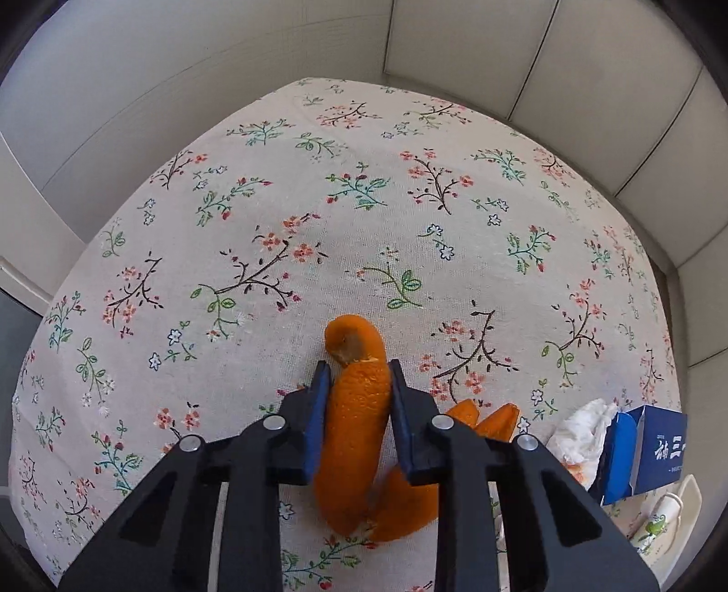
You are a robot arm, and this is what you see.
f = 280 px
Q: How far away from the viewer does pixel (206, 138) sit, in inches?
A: 7.3 inches
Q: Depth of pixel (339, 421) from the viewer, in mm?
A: 92 millimetres
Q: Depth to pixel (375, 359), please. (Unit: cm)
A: 10.8 centimetres
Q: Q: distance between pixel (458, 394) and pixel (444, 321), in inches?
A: 1.5 inches
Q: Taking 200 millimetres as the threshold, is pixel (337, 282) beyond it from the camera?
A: No
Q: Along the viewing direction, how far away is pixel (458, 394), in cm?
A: 12.5 centimetres
